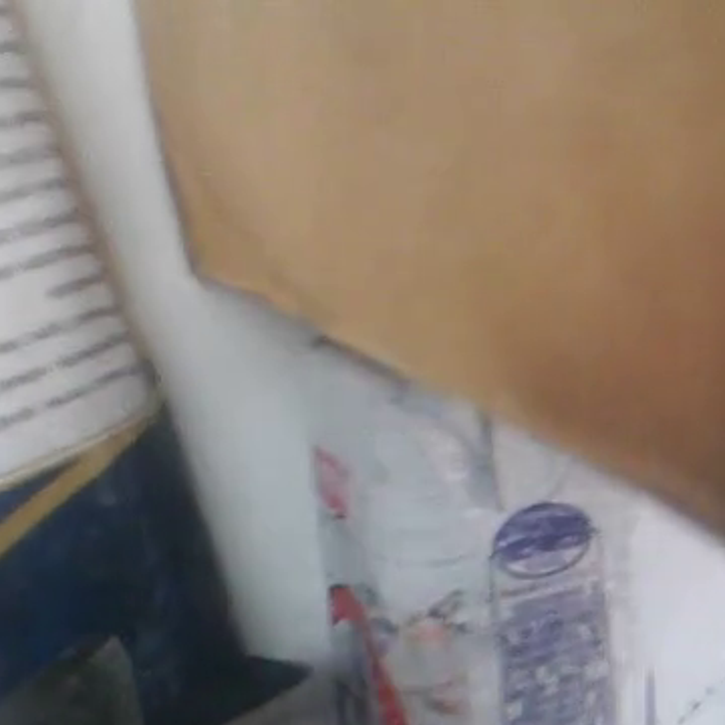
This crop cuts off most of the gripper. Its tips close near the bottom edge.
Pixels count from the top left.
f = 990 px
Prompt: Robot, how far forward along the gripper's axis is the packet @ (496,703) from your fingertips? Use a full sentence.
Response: To be level with the packet @ (496,703), the gripper must still advance 2.1 cm.

